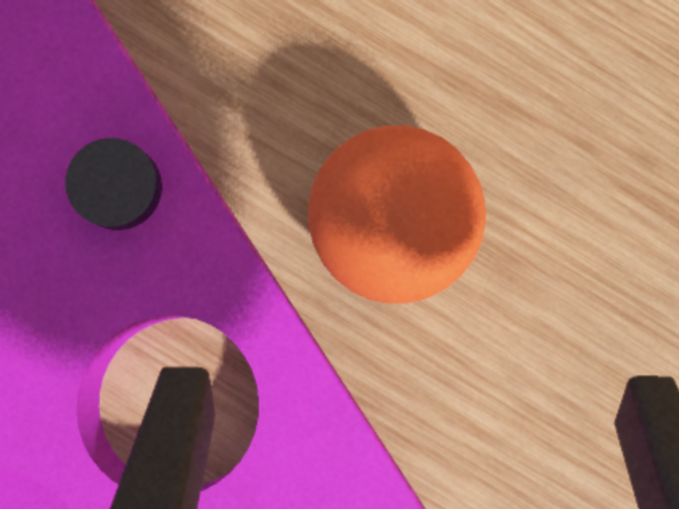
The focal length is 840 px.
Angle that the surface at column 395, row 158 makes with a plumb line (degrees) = 63
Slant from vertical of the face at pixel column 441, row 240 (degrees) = 54
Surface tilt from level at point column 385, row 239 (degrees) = 24
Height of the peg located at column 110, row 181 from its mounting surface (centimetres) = 0.6
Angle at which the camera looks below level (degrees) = 83
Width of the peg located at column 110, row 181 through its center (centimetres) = 2.0
